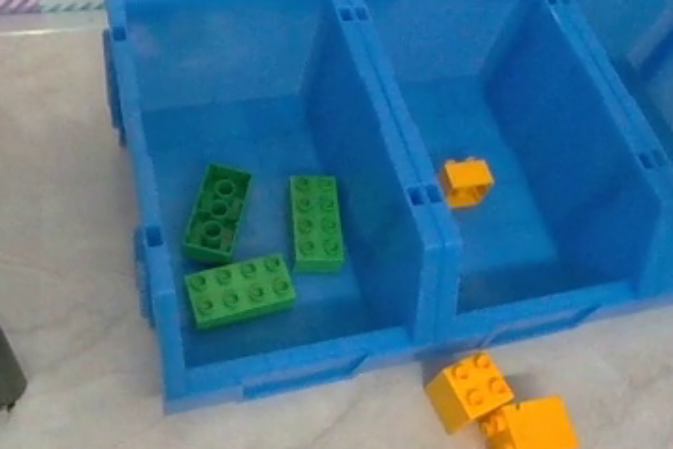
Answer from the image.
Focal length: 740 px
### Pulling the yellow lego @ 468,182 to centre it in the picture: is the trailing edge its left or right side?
right

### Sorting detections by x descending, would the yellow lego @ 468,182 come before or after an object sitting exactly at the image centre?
before

